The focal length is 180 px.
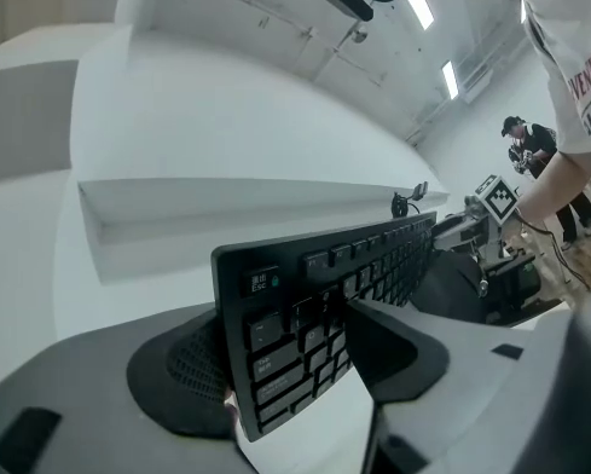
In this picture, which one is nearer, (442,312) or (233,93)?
(233,93)

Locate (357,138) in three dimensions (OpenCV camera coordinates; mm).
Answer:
(433, -674, 1109)

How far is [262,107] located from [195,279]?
28.41 inches

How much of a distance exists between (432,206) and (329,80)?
2146mm

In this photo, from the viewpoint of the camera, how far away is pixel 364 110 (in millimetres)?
2130

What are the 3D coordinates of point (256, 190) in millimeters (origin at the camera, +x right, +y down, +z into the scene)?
(-110, -131, 497)

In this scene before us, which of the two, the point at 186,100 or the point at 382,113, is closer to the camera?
the point at 186,100

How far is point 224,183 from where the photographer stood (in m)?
0.414

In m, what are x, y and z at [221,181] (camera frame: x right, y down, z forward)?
(-0.178, -0.130, 0.405)

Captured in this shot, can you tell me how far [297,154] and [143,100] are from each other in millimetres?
536

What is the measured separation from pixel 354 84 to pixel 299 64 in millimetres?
801

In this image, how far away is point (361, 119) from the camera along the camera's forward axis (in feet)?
5.390

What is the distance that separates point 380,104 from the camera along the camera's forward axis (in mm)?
2095

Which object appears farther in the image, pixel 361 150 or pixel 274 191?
pixel 361 150

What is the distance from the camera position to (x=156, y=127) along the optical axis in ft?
1.120

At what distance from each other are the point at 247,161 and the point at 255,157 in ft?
0.126

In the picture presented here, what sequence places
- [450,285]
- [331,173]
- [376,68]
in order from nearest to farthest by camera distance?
[331,173] → [450,285] → [376,68]

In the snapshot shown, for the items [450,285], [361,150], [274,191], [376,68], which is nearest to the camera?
[274,191]

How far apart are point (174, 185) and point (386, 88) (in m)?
2.848

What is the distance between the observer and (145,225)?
39.9 centimetres

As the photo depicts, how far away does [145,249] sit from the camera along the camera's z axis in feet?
1.253

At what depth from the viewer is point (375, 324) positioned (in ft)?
0.295

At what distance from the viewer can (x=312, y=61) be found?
4.251 feet
